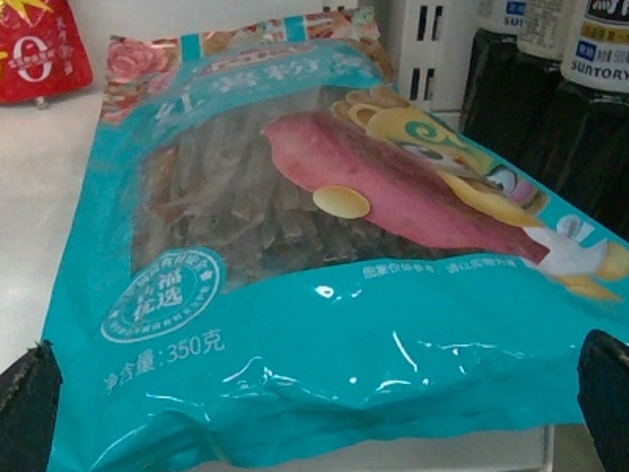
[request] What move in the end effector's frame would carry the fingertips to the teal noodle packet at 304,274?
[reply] right 0.6 cm, down 3.8 cm, forward 8.4 cm
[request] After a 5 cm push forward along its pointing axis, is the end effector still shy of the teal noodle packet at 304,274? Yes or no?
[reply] yes
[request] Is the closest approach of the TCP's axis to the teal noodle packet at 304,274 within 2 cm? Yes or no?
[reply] no
